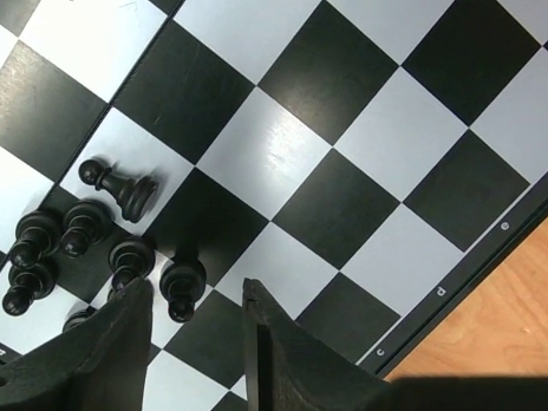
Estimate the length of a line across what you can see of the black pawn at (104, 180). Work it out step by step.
True size ≈ 2.5 cm
Endpoints: (79, 166), (147, 203)
Size in the image = √((147 − 79)² + (203 − 166)²) = 77 px
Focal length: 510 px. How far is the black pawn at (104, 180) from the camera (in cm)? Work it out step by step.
Distance = focal length × true size / size in the image = 510 × 2.5 / 77 = 16.6 cm
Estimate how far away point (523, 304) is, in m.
0.207
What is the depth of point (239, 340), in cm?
18.8
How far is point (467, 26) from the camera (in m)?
0.152
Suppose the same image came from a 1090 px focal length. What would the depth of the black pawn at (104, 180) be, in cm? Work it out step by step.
Distance = focal length × true size / size in the image = 1090 × 2.5 / 77 = 35.4 cm
